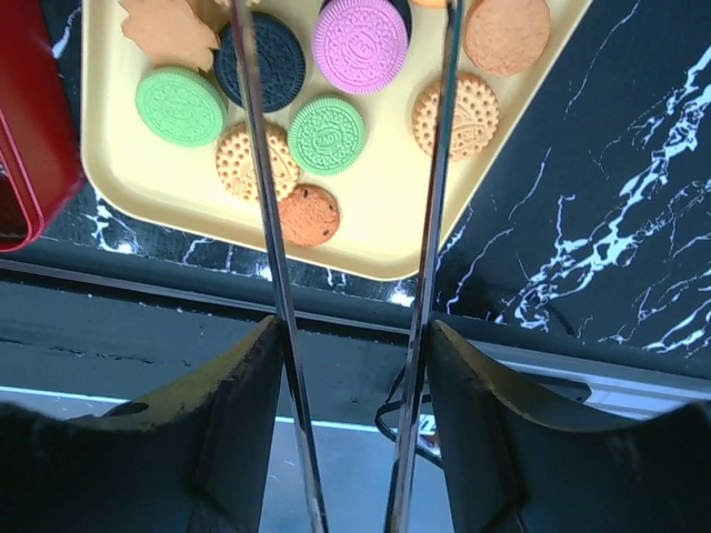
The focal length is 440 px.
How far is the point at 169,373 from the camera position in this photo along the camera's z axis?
0.365 metres

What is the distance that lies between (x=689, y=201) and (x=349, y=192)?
0.242m

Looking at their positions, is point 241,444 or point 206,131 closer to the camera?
point 241,444

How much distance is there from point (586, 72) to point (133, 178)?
0.268 m

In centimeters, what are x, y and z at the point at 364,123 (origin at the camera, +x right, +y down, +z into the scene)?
(0.3, -8.4, 24.6)

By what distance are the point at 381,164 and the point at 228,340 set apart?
19.0cm

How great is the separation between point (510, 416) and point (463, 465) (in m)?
0.033

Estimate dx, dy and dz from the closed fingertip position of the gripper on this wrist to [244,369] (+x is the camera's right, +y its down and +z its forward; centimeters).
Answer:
(-2.4, 0.3, -5.0)

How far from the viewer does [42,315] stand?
1.041ft

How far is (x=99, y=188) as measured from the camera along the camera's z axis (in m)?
0.246

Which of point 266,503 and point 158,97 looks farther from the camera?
point 266,503

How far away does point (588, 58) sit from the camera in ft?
0.783

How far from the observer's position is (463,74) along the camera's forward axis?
23.1 cm

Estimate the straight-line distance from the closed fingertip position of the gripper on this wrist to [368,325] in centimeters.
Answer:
22.9

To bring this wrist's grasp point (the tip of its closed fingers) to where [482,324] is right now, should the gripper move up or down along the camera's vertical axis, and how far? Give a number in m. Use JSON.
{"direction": "down", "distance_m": 0.028}

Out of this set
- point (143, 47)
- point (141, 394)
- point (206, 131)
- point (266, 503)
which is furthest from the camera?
point (266, 503)

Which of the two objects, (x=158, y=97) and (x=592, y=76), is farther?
(x=592, y=76)

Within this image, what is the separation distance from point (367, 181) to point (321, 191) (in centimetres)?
2.9

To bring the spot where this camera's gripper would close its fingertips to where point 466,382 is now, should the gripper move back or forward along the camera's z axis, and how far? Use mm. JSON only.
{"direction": "back", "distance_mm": 56}

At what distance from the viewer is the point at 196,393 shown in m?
0.084

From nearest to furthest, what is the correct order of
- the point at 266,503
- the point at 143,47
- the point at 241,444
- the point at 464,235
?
1. the point at 241,444
2. the point at 143,47
3. the point at 464,235
4. the point at 266,503

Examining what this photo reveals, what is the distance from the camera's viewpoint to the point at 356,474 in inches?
19.91

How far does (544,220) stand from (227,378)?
271mm

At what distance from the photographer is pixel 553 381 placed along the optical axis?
1.382 feet

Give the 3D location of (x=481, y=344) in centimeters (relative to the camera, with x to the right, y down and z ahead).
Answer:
(11.4, 6.9, 40.6)

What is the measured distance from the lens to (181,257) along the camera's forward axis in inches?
11.77

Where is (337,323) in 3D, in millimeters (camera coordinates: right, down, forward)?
(-19, 44, 366)
